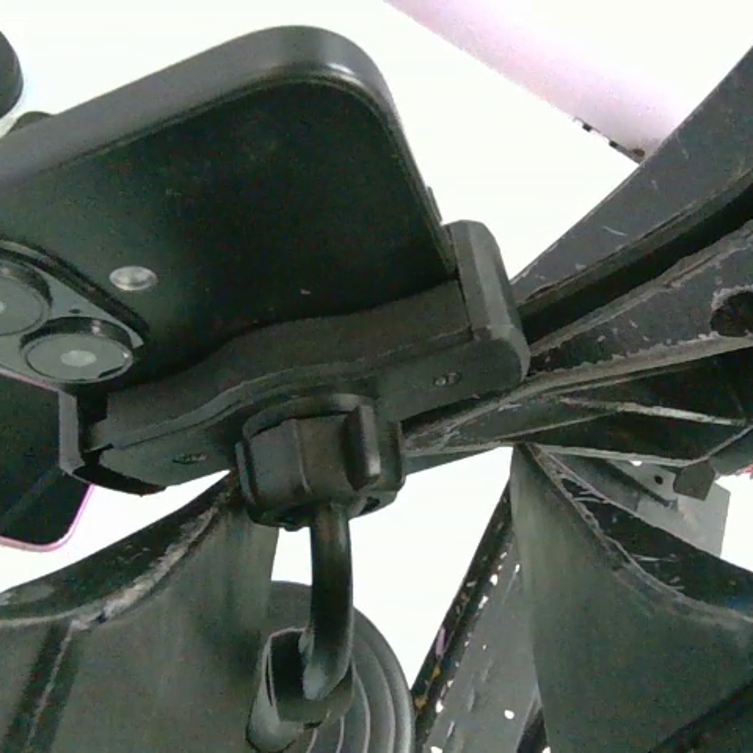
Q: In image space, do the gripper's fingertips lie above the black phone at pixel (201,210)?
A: no
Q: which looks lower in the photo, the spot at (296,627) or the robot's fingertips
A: the spot at (296,627)
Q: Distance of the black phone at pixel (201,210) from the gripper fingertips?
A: 0.078 meters
